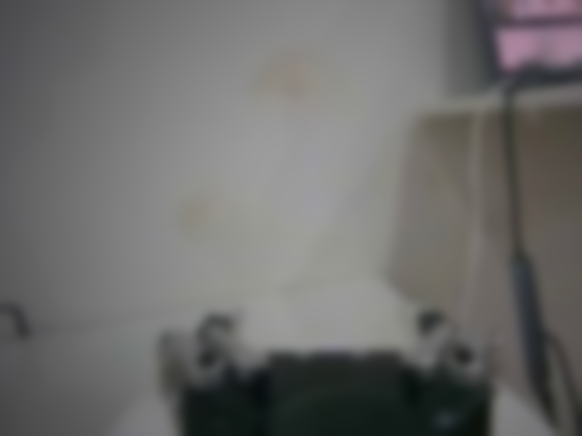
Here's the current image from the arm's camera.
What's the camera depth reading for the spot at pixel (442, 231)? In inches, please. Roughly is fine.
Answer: 25
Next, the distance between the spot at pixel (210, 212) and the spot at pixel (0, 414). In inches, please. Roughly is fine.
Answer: 13
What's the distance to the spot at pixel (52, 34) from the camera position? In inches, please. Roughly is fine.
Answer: 20
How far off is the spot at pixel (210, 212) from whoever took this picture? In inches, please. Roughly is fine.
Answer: 22
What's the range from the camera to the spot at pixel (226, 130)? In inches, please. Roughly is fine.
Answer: 22
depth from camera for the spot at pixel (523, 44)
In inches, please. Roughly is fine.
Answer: 21
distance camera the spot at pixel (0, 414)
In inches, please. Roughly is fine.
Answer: 15
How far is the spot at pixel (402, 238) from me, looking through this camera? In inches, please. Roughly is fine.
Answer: 25
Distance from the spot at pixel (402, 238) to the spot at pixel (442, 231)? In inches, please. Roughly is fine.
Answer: 3
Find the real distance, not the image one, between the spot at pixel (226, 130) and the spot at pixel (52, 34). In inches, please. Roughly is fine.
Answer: 9
